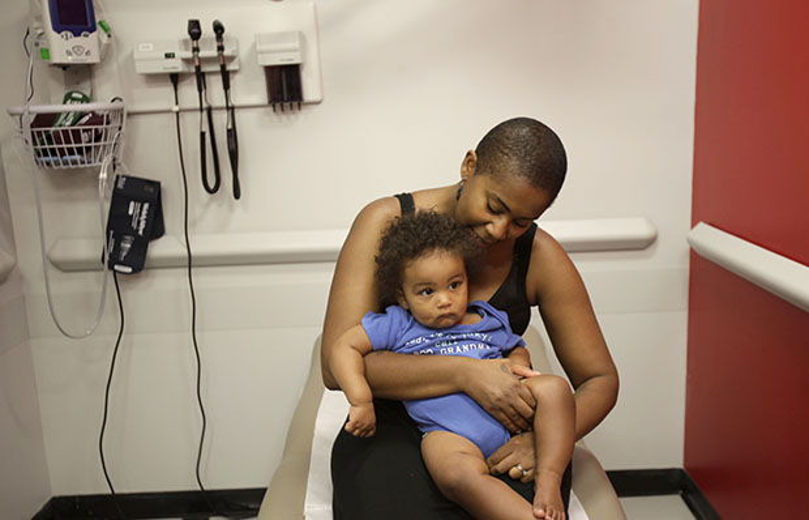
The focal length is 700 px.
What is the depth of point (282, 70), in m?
2.082
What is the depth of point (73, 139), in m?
2.006
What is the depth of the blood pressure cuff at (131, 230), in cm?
215.0
